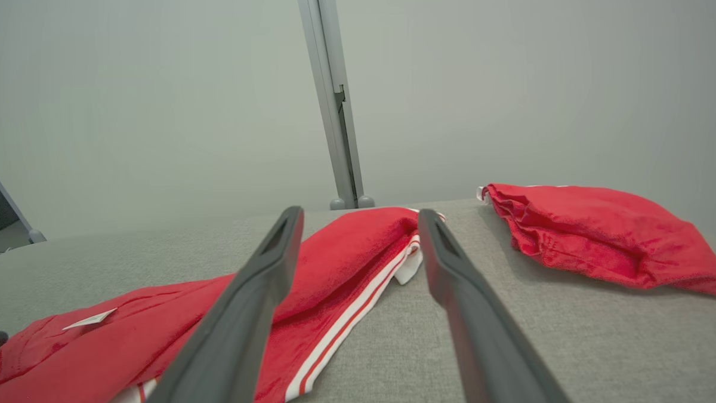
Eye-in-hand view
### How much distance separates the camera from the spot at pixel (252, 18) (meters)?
0.546 m

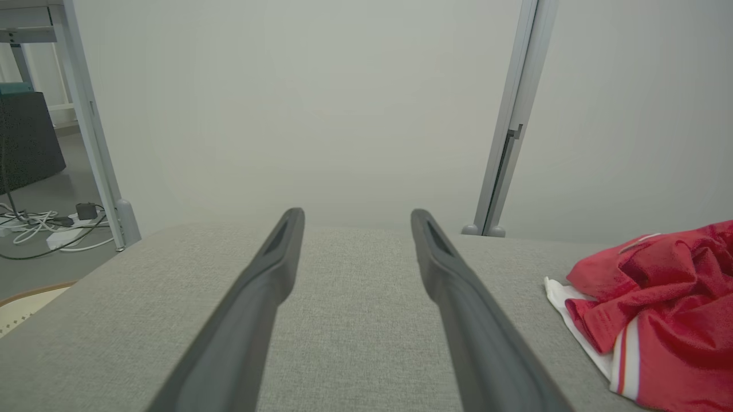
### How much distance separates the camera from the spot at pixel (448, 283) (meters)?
0.073 m

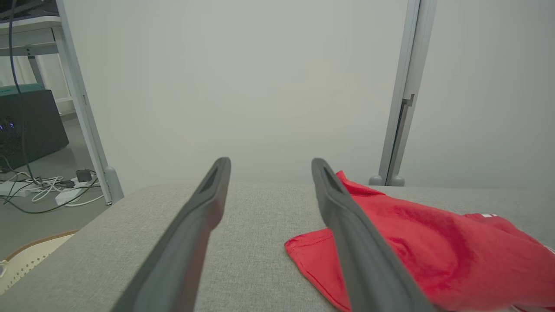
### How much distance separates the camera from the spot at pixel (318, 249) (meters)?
0.253 m

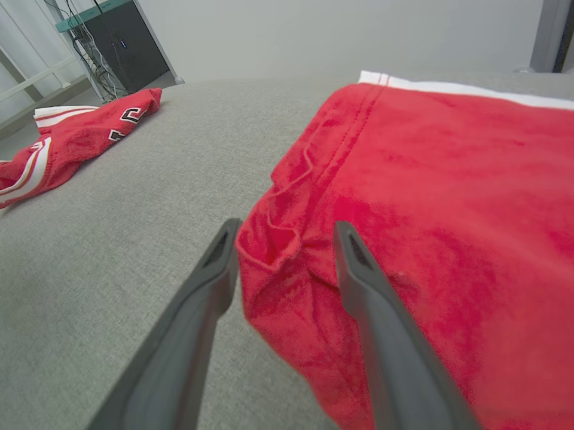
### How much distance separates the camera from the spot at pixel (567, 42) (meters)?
0.394 m

